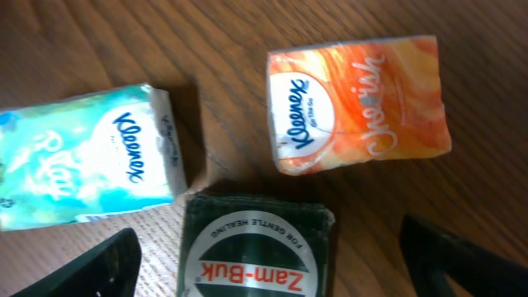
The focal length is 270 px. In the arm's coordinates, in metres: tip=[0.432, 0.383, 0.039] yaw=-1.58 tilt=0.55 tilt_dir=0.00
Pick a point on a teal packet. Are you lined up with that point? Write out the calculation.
Teal packet: at (92, 166)
Going straight down, the gripper lands at: (261, 239)
Error right in the picture ≈ -0.069 m
Error up in the picture ≈ 0.028 m
Picture right, in the arm's axes = (cos(yaw), sin(yaw)) = (cos(-1.58), sin(-1.58)) = (-0.009, -1.000)
Picture up, in the arm's axes = (-sin(yaw), cos(yaw)) = (1.000, -0.009)
Move = error right × picture right + error up × picture up = -0.069 × (-0.009, -1.000) + 0.028 × (1.000, -0.009) = (0.029, 0.069) m
Target = tip + move = (0.432, 0.383) + (0.029, 0.069) = (0.461, 0.452) m
Length of the move = √(0.029² + 0.069²) = 0.075 m
Lined up (within 0.02 m)? 0.075 ≥ 0.02, so no
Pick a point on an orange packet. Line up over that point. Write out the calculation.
Orange packet: at (356, 112)
Going straight down, the gripper lands at: (261, 239)
Error right in the picture ≈ 0.039 m
Error up in the picture ≈ 0.050 m
Picture right, in the arm's axes = (cos(yaw), sin(yaw)) = (cos(-1.58), sin(-1.58)) = (-0.009, -1.000)
Picture up, in the arm's axes = (-sin(yaw), cos(yaw)) = (1.000, -0.009)
Move = error right × picture right + error up × picture up = 0.039 × (-0.009, -1.000) + 0.050 × (1.000, -0.009) = (0.050, -0.039) m
Target = tip + move = (0.432, 0.383) + (0.050, -0.039) = (0.482, 0.344) m
Length of the move = √(0.050² + (-0.039)²) = 0.063 m
Already lined up (within 0.02 m)? 0.063 ≥ 0.02, so no
